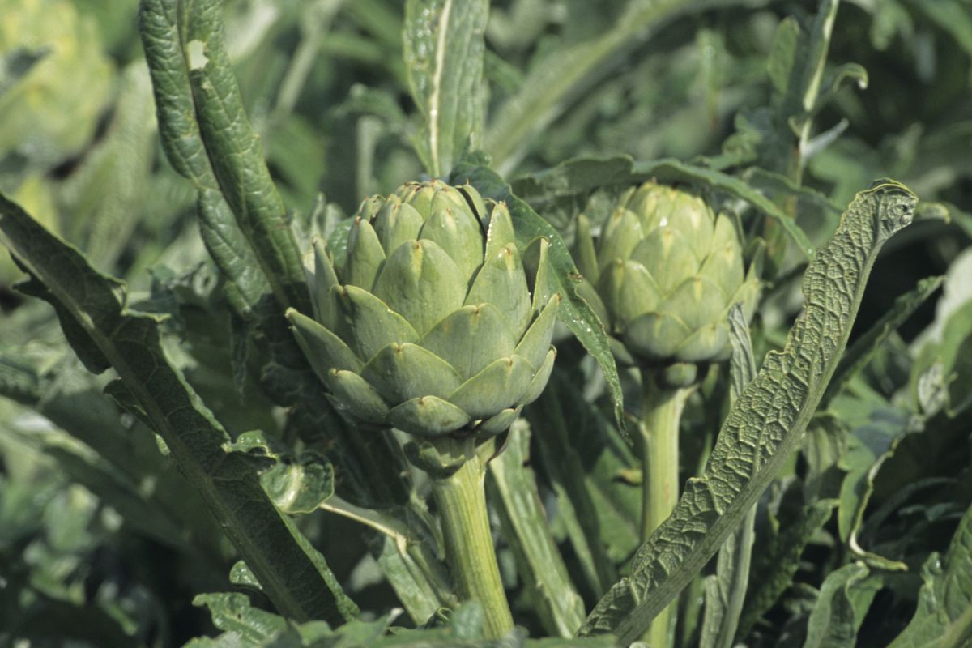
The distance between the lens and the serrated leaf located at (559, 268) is 67 cm.
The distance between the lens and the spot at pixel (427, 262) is 62 cm.
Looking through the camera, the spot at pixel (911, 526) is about 79 cm away.
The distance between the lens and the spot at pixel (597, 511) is 81 cm.
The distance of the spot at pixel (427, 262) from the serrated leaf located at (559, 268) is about 7 cm.
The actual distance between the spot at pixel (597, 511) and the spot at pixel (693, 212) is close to 16 cm.
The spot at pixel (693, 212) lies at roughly 72 cm from the camera.
